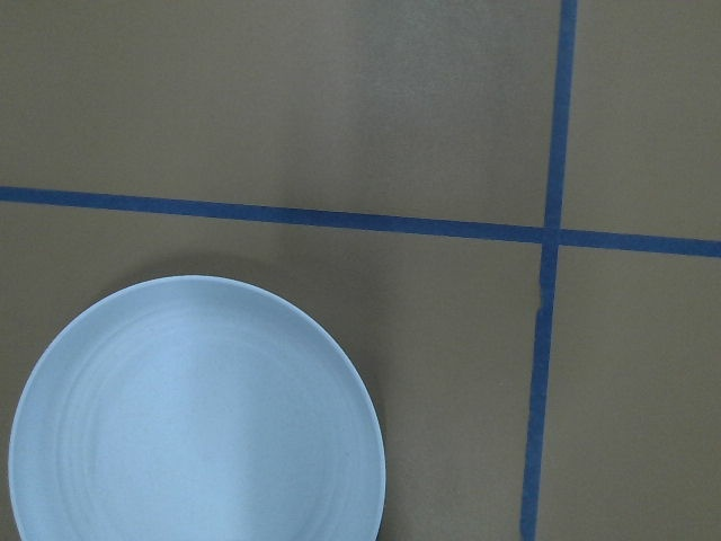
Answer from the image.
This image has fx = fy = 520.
depth reading for the spot at column 332, row 43	33.6 centimetres
depth reading for the spot at column 157, row 222	34.2 centimetres
range to the spot at column 278, row 407	32.8 centimetres
range the spot at column 332, row 43 to the spot at column 215, row 104	8.6 centimetres
the spot at column 58, row 320 distance from lens	34.6 centimetres
Distance (the spot at column 287, row 353, the spot at column 512, row 44)	23.9 centimetres
the spot at column 58, row 320 distance from the spot at column 278, row 407	16.0 centimetres
